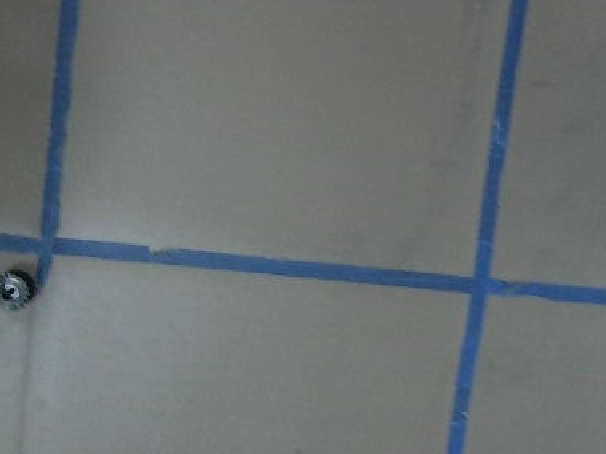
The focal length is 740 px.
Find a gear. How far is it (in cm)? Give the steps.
Pixel: (15, 288)
Edges: (0, 274), (28, 303)
Size in pixels = √((28 − 0)² + (303 − 274)²) = 40 px
Real size ≈ 2.2 cm
Distance = focal length × real size ÷ size in pixels = 740 × 2.2 ÷ 40 = 40.7 cm
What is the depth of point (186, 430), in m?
0.433
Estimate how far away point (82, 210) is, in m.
0.414
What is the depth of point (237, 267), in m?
0.424
